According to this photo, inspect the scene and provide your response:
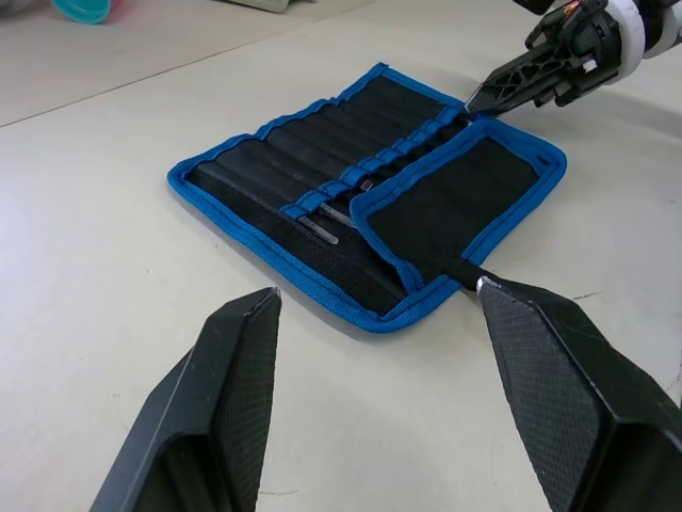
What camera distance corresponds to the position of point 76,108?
0.895ft

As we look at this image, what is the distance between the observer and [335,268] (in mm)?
192

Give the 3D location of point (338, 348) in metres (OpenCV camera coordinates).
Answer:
(-0.002, 0.036, 0.162)

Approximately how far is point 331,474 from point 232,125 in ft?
0.715

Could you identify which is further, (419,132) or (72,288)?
(419,132)

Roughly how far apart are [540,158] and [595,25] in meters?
0.091

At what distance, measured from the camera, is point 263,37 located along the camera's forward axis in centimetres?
39.2

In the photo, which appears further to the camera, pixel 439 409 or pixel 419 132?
pixel 419 132

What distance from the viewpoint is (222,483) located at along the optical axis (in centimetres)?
6.0

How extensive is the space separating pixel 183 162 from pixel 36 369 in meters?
0.130

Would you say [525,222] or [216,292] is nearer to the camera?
[216,292]

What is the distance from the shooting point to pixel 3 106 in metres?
0.268

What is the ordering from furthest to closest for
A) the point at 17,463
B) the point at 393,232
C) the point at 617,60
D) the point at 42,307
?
the point at 617,60, the point at 393,232, the point at 42,307, the point at 17,463

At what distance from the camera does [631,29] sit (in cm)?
26.5

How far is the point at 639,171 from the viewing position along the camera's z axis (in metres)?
0.287

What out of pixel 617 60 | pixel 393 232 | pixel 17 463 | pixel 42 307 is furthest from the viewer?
pixel 617 60

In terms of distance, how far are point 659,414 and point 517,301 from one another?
0.030 meters

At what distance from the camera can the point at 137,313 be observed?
165 mm

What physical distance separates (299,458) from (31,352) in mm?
104

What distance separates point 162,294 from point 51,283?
0.151 feet

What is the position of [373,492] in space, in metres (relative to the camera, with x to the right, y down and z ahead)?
(0.009, 0.072, 0.126)

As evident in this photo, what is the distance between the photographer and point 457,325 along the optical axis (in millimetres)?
176

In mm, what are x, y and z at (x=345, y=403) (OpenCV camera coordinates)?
(1, 52, 145)
